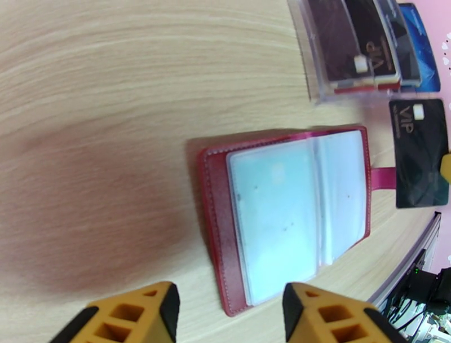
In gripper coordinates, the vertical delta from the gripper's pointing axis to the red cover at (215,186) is 1.0 inches up.
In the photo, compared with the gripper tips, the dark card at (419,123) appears higher.
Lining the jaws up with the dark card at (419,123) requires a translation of 5.8 inches to the right and 2.4 inches up.
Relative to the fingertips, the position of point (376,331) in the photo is lower.
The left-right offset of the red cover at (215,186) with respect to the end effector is 0.3 inches to the left.
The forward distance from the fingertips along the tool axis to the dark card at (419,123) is 3.0 inches.
